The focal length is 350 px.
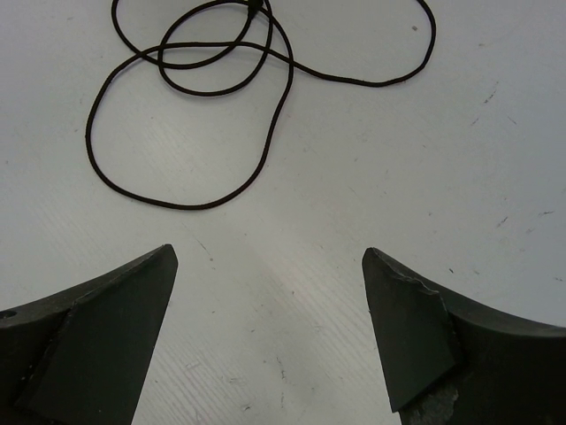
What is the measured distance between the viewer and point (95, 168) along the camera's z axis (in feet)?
1.024

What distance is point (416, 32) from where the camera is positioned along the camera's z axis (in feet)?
1.240

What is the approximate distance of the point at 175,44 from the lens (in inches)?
14.08

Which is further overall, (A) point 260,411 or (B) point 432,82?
(B) point 432,82

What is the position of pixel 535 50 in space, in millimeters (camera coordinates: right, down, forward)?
(275, -182, 373)

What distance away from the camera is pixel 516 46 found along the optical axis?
37.4 cm

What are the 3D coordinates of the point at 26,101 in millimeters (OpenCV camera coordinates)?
(-252, -114, 337)

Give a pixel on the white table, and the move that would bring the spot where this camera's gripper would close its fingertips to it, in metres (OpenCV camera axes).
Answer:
(460, 133), offset (0.179, -0.099, 0.187)

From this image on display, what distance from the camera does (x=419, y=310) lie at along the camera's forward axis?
0.295 feet

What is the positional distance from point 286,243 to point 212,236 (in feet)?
0.206

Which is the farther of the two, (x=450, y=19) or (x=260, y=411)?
(x=450, y=19)

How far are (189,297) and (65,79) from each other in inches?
10.21

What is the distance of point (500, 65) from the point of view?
14.38 inches

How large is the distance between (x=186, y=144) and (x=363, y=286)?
8.07 inches

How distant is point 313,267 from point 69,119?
272 mm

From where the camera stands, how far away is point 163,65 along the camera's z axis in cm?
35.2

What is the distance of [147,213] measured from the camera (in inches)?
11.86
